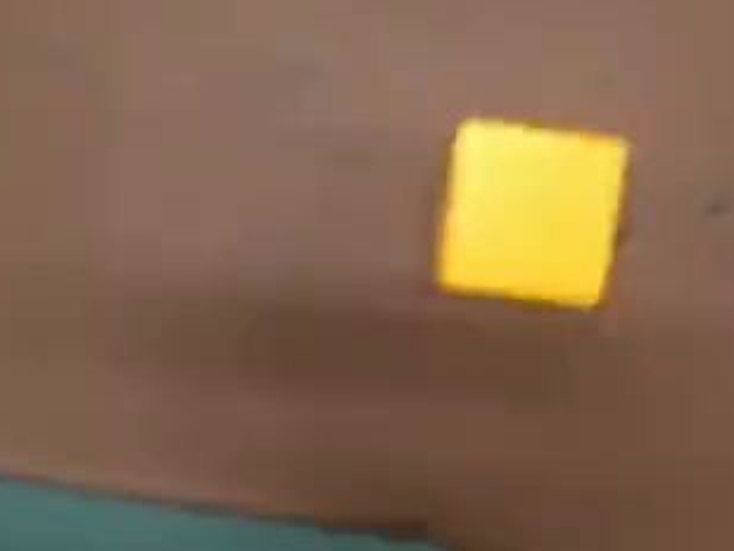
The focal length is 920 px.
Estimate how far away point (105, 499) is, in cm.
33.2
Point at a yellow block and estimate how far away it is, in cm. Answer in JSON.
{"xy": [535, 195], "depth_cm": 26.6}
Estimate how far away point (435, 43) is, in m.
0.304
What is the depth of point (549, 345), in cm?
32.4
